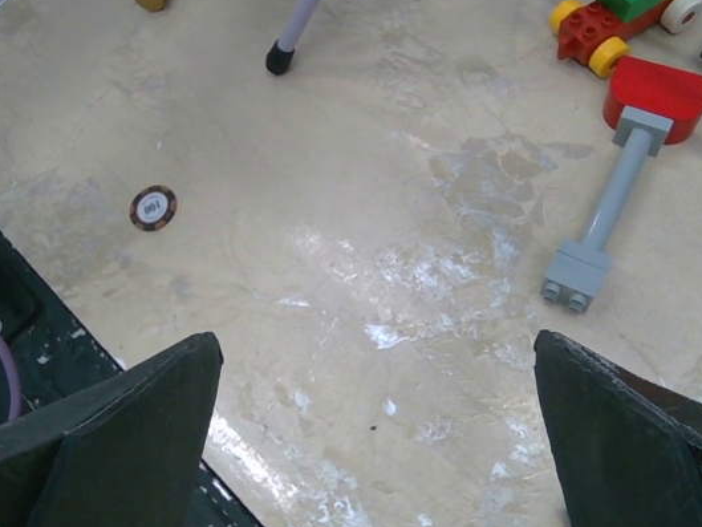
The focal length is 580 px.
A string stretched from point (560, 410) to point (520, 16) would measure 41.4 cm.
Taking depth into account, point (194, 298) and point (339, 238) are 11.6 cm apart.
distance from point (247, 65) to point (12, 262) is roughly 25.3 cm
The distance from the camera to point (194, 298) comes out to 43.1 cm.
Looking through the camera, point (560, 410) is about 12.5 cm away.
The camera sees point (247, 65) at a depth of 50.3 cm.
The distance from the camera to point (339, 238) is 42.2 cm.
